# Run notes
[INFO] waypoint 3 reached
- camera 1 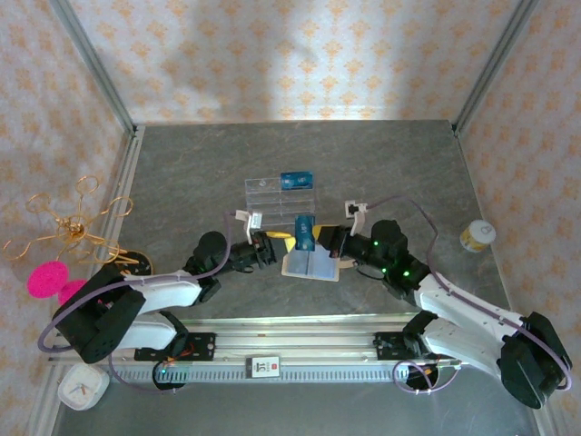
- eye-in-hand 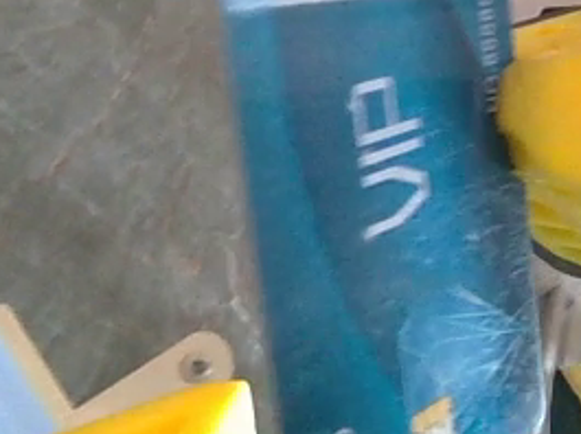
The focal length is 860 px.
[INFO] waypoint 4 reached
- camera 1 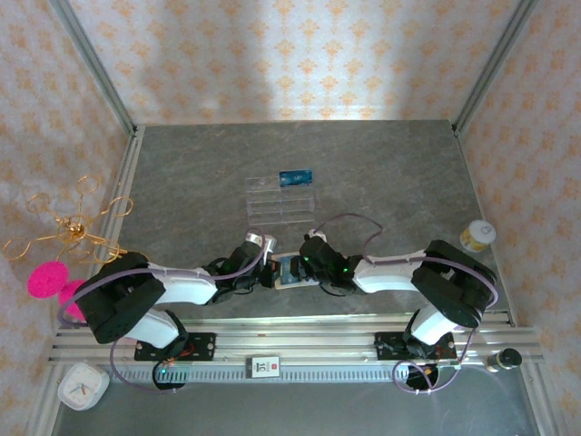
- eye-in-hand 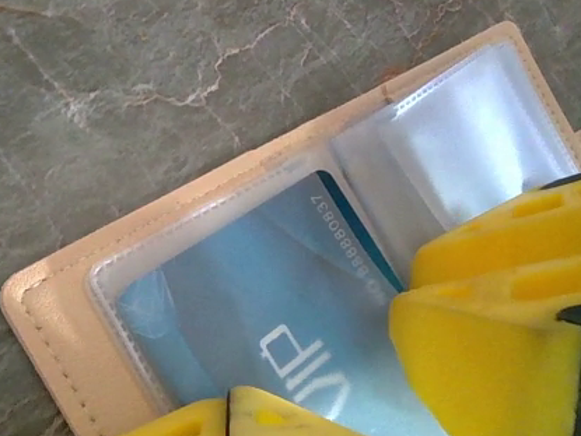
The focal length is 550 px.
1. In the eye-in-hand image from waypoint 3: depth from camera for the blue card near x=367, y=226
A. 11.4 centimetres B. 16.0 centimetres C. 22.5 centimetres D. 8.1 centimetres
A
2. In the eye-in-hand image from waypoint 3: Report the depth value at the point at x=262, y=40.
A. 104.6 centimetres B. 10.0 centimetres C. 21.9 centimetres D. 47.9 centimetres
B
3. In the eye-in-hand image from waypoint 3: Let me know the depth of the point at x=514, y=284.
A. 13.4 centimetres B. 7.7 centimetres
A
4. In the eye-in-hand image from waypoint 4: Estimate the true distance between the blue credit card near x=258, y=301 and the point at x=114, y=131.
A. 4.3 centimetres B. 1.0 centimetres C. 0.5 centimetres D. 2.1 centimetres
A
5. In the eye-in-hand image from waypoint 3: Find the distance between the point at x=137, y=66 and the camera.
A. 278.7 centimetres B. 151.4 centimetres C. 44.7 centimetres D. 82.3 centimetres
C
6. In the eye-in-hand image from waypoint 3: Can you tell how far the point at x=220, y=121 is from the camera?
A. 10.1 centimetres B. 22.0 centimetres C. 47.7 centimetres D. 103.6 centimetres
C
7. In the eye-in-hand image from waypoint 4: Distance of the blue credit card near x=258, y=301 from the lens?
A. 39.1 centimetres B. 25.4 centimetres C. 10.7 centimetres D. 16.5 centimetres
C
